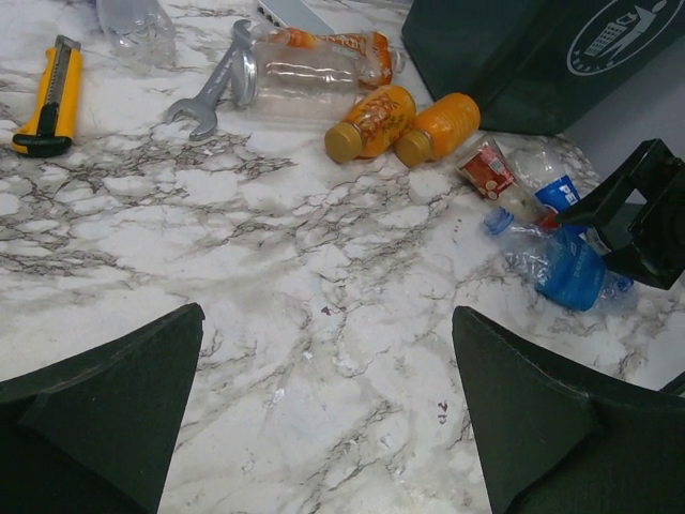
How far is the yellow utility knife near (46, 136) beyond where the jaws currently end, along the gripper axis in centimetres?
21.5 cm

What's the distance to the wrench from the camera position in centimetres?
43.1 cm

Which way is the wrench, left or right of the gripper jaws?
left

Is the yellow utility knife left or right of the robot hand?
left

